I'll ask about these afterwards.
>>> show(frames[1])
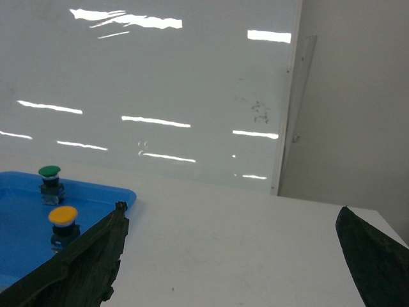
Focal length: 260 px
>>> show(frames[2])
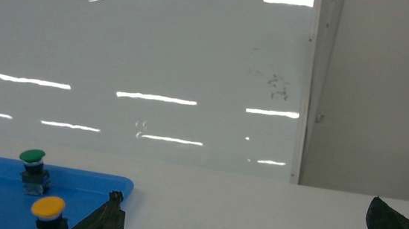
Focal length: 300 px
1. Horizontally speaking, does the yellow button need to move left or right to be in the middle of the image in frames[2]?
right
